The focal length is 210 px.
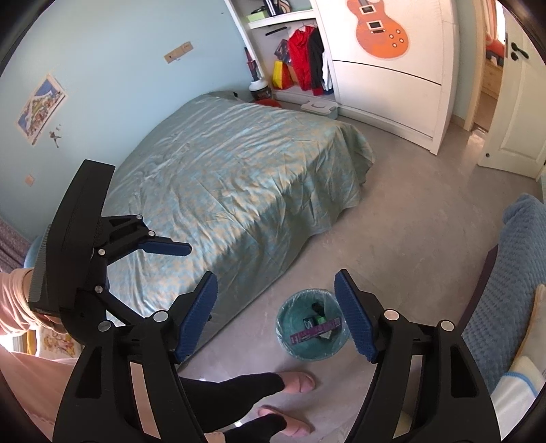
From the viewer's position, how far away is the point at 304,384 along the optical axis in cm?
66.1

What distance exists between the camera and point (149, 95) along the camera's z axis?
1.26m

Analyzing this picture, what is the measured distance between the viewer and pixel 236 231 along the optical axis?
65.7 cm

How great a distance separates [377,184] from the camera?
1068 mm

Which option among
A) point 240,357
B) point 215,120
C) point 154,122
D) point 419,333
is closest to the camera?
point 419,333

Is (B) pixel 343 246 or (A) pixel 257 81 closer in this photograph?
(B) pixel 343 246

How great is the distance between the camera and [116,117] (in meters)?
1.18

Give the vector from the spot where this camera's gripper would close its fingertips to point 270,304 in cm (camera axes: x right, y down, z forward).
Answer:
(-2.8, 34.7, 79.7)

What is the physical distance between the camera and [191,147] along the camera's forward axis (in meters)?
1.01

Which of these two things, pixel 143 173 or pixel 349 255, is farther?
pixel 143 173

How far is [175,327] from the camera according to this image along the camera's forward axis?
76mm

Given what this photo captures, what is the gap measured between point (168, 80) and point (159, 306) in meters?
1.71

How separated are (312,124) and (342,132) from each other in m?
0.13

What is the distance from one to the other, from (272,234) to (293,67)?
155.2 cm

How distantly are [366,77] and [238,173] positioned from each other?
1.09 m

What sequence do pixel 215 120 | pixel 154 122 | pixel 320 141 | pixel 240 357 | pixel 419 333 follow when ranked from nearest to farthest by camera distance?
pixel 419 333 < pixel 320 141 < pixel 240 357 < pixel 215 120 < pixel 154 122

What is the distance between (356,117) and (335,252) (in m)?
1.08

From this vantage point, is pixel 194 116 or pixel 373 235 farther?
pixel 194 116

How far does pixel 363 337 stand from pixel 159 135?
5.644 ft

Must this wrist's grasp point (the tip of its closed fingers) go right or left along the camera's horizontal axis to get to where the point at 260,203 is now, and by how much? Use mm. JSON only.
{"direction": "left", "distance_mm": 51}

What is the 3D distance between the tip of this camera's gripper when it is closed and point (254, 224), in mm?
551

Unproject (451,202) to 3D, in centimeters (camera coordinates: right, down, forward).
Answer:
(98.2, -11.3, 86.0)

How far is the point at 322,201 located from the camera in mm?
842

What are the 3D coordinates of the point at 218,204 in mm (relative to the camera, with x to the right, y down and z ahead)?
(-201, -64, 711)

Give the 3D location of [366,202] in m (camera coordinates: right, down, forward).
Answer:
(0.476, -0.105, 1.033)

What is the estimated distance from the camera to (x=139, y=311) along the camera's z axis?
1.945 ft

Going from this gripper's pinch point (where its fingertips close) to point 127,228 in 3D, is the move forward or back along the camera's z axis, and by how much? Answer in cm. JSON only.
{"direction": "forward", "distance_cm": 4.3}
